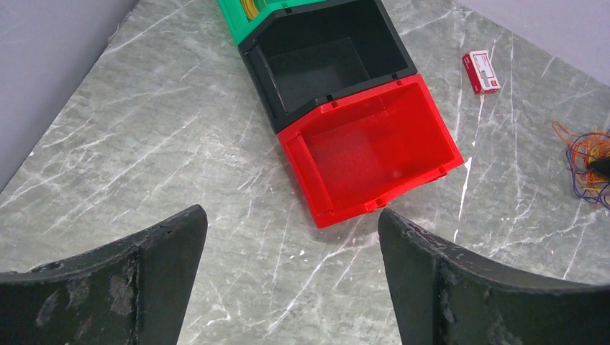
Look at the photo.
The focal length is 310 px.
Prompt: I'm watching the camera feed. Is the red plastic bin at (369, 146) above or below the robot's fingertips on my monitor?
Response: The red plastic bin at (369, 146) appears above the robot's fingertips in the image.

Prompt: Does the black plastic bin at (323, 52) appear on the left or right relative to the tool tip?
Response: I'd say right.

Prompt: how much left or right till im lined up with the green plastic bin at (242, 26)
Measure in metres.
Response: For the green plastic bin at (242, 26): 0.07 m to the left.

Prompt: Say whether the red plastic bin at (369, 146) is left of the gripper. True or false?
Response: False

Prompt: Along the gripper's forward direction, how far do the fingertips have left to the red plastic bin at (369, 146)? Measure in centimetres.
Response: About 21 cm, forward only.

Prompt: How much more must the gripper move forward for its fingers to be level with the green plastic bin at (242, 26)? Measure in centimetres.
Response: 29 cm or so.

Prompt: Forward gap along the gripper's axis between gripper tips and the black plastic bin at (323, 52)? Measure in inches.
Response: It's 13 in.

